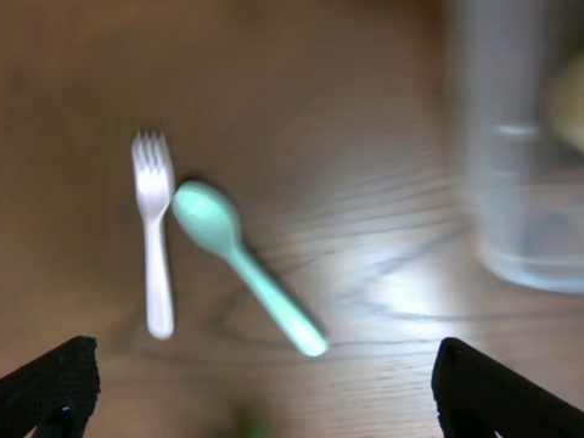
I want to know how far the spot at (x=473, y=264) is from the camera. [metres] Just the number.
0.272
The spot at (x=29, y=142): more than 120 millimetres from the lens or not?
Yes
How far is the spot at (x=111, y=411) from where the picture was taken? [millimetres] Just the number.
355
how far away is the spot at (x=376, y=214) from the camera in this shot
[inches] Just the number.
10.5
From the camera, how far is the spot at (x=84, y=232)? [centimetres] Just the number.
29.4
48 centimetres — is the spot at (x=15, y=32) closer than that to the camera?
Yes
